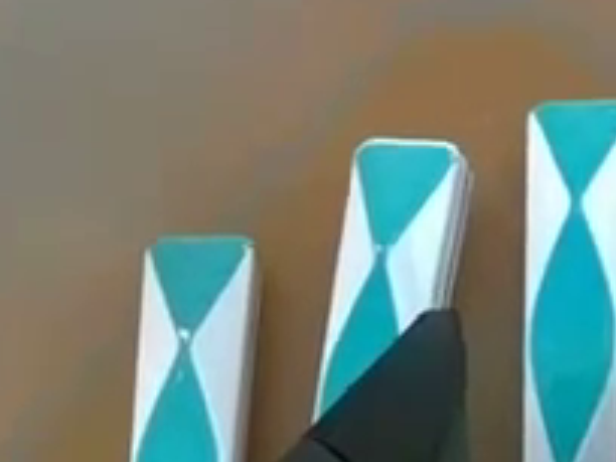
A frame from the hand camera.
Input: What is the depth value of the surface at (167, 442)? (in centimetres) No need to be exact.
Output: 13 cm
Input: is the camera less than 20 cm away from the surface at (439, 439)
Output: yes
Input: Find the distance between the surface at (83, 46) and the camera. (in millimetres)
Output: 164 mm
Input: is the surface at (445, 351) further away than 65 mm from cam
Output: yes
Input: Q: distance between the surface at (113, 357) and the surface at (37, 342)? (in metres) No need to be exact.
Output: 0.01 m
